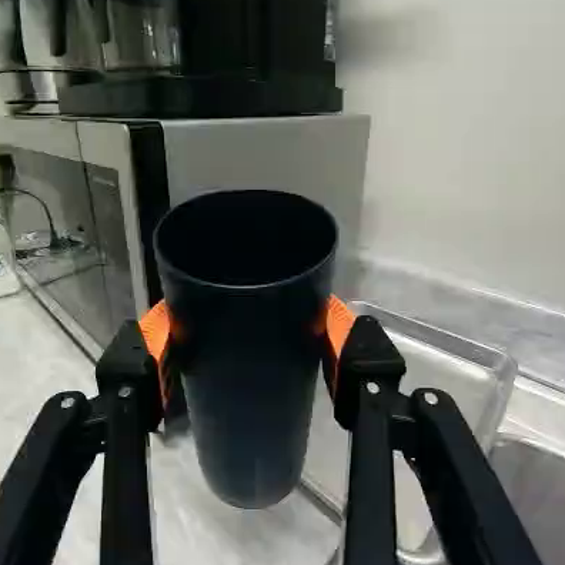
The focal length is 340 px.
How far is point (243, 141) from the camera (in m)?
0.308
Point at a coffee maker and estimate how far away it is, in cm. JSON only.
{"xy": [206, 3], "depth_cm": 36.5}
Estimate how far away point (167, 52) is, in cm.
43.4
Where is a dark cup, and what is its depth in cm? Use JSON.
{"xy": [247, 408], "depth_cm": 14.1}
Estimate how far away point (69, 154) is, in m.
0.313
